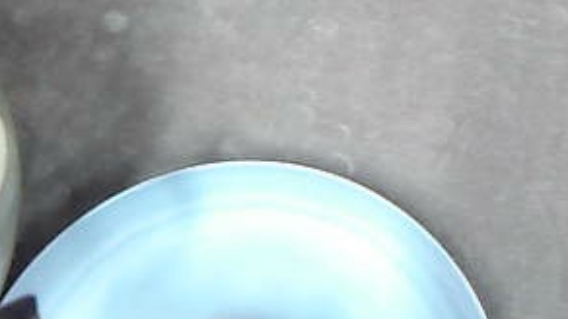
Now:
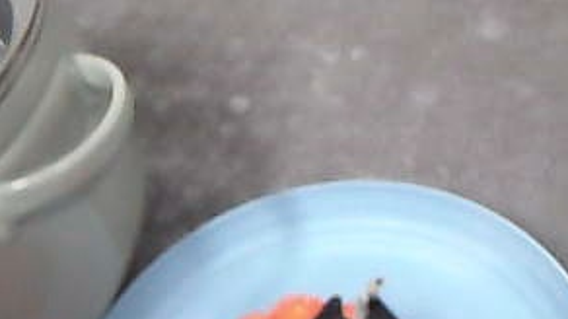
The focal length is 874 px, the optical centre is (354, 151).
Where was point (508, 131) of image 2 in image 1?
[413, 82]
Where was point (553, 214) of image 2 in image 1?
[454, 189]
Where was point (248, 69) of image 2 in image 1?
out of view
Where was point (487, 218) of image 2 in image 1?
[393, 213]
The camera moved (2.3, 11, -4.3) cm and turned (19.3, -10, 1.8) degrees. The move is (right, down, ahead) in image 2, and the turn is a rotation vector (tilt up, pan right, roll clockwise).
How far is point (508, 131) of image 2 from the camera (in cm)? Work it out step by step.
Same point in image 1: (413, 82)
Lens distortion: small
Corrected for the turn = (413, 82) rotated by (-19.3, 10, -1.8) degrees = (578, 380)
Shift in y = 380 - 131 = 249 px
Pixels from centre = 380 - 151 = 229 px
Depth = (focal length * move down - pixels from centre * move ahead) / shift = (874 * 11 - 229 * (-4.3)) / 249 = (9614 - (-984.7)) / 249 = 10598.7 / 249 = 42.6 cm
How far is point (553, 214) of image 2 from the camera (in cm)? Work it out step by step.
Same point in image 1: (454, 189)
Lens distortion: small
Corrected for the turn = (454, 189) rotated by (-19.3, 10, -1.8) degrees = (635, 503)
Shift in y = 503 - 214 = 289 px
Pixels from centre = 503 - 151 = 352 px
Depth = (focal length * move down - pixels from centre * move ahead) / shift = (874 * 11 - 352 * (-4.3)) / 289 = (9614 - (-1513.6)) / 289 = 11127.6 / 289 = 38.5 cm
